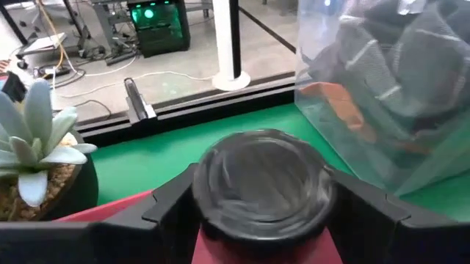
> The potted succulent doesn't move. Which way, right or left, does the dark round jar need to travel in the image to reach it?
Left
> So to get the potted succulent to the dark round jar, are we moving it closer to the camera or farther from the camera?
Closer
